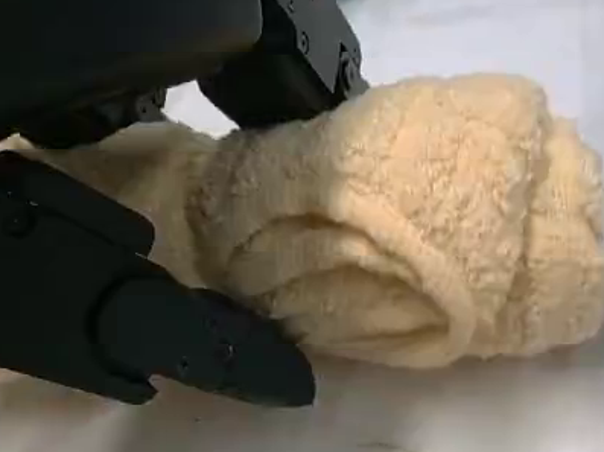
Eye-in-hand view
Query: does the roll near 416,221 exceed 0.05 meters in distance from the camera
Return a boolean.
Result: true
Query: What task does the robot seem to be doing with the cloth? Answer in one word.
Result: Folding
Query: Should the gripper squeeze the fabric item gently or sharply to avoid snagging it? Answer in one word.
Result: Gently
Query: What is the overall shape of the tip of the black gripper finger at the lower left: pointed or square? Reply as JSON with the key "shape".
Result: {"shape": "pointed"}
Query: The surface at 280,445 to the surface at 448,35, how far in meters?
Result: approximately 0.178 meters
